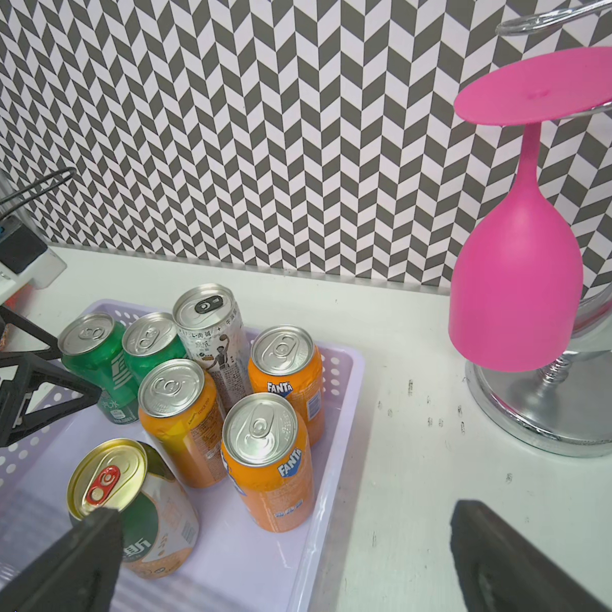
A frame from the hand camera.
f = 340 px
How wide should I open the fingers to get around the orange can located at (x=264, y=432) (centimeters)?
6.0
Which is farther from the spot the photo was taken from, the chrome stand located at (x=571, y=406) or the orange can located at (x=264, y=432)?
chrome stand
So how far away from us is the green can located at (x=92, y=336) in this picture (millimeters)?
329
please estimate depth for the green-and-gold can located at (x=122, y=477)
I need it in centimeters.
23.2
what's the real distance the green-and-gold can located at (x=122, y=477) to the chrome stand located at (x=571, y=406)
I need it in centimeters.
39.7
